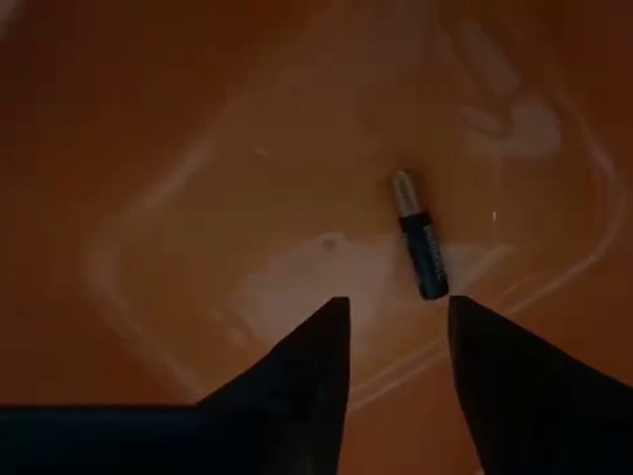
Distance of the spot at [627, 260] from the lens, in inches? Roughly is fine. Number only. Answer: 5
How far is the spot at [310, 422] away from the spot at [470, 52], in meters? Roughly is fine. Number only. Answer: 0.11
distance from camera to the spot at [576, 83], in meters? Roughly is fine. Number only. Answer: 0.12
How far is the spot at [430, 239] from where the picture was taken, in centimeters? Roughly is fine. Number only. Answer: 14
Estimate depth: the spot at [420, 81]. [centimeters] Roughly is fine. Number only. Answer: 13
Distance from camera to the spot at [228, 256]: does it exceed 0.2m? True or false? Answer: False
